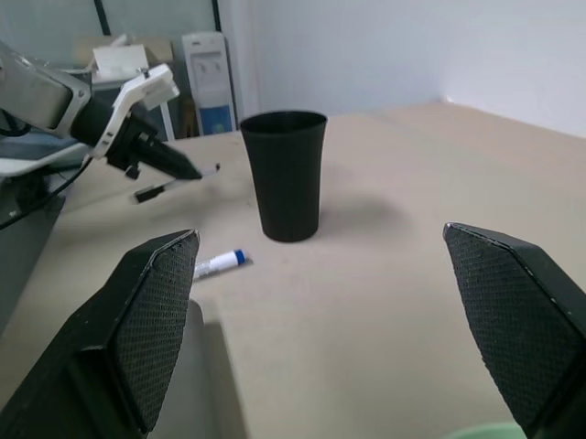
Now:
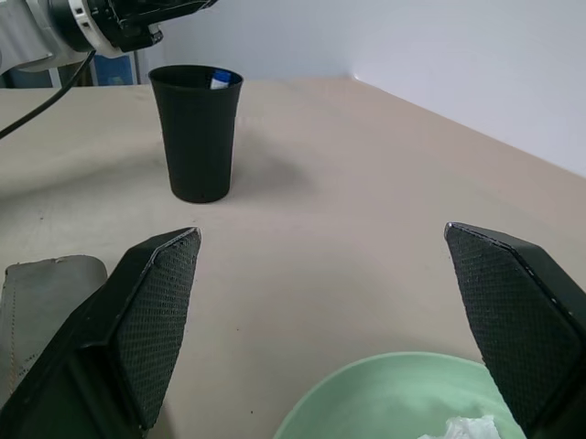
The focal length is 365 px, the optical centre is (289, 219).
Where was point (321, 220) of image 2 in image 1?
[415, 259]
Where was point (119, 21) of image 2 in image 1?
moved
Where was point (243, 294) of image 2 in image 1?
[331, 339]
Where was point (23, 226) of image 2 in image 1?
hidden
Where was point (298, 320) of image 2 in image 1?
[391, 371]
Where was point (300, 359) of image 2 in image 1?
[394, 417]
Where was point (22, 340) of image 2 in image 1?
hidden
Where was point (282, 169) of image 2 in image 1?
[371, 205]
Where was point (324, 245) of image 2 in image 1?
[419, 286]
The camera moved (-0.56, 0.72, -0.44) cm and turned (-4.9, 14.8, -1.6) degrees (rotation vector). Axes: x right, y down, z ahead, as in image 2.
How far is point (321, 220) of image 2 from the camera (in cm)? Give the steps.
In image 1: (415, 259)
Lens distortion: small
With the camera's turn undone = (415, 259) rotated by (4.9, -14.8, 1.6) degrees = (315, 228)
Disparity in y = 228 - 220 = 8 px, too small to triangulate
Depth ≈ 34.0 cm
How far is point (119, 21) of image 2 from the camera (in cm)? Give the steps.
In image 1: it moved, so can't triangulate
Depth ≈ 25.7 cm
